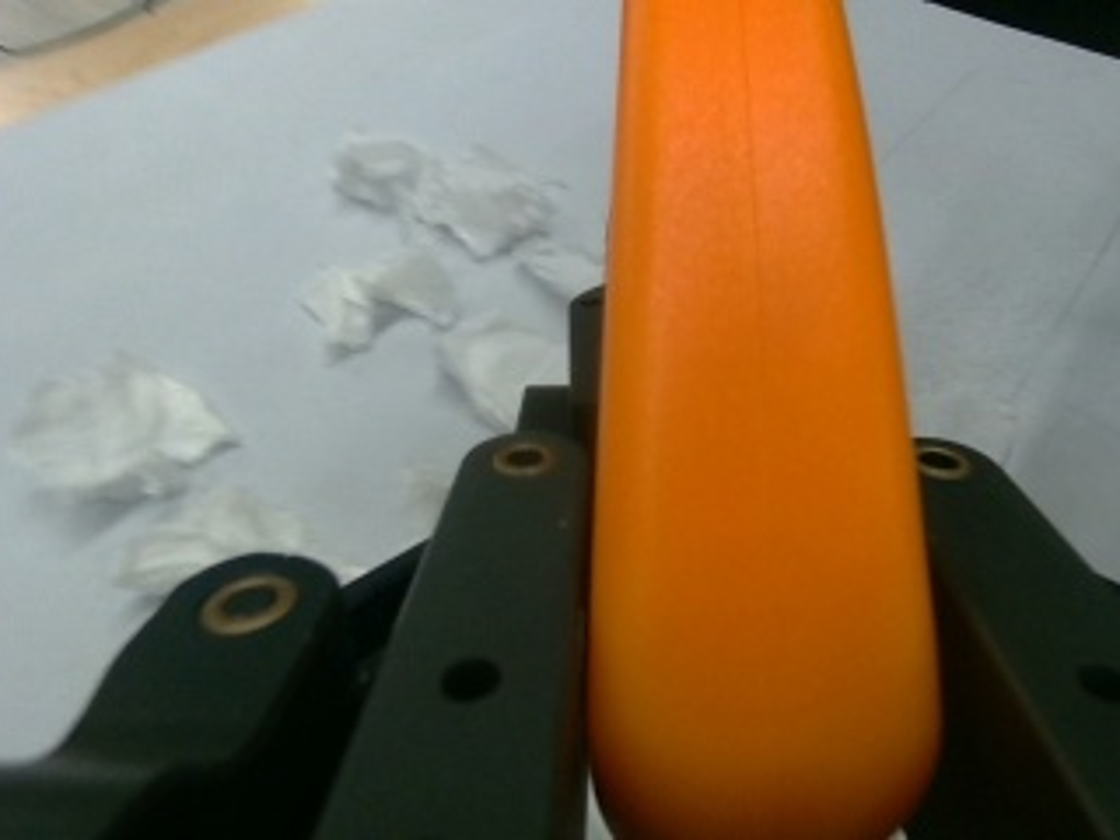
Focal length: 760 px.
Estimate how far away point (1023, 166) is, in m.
0.321
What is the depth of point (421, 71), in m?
0.354
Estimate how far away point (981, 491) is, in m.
0.082
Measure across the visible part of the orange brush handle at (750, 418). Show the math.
Real size: about 2.8 cm
Edges: (603, 418), (904, 418)
Apparent size = 904 - 603 = 301 px
